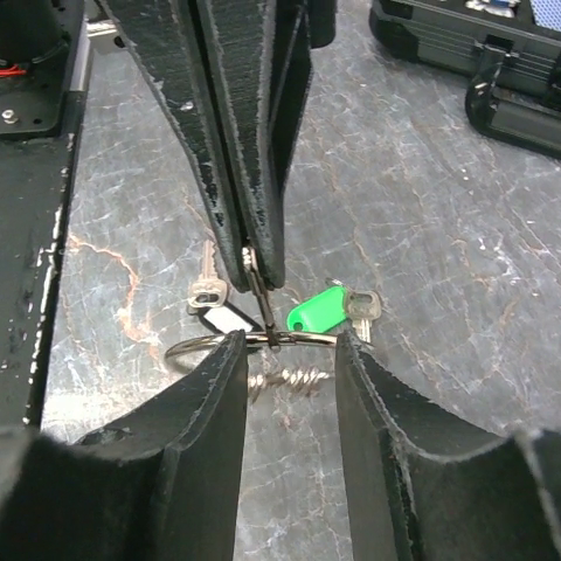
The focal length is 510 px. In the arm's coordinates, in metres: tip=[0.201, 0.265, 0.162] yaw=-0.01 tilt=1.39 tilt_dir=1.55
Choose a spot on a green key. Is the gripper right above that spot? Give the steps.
Green key: pixel (318, 314)
Spot straight below the gripper: (286, 444)
Error right in the image ≈ 0.019 m
Error up in the image ≈ 0.077 m
Image right, in the arm's axes = (cos(yaw), sin(yaw)) = (cos(-0.01), sin(-0.01)) = (1.000, -0.010)
Image up, in the arm's axes = (-sin(yaw), cos(yaw)) = (0.010, 1.000)
Move = error right * image right + error up * image up = 0.019 * (1.000, -0.010) + 0.077 * (0.010, 1.000) = (0.020, 0.077) m
Target = tip + move = (0.201, 0.265) + (0.020, 0.077) = (0.221, 0.342) m
Distance to move = sqrt(0.020^2 + 0.077^2) = 0.080 m
Lined up (within 0.02 m)? 0.080 >= 0.02, so no
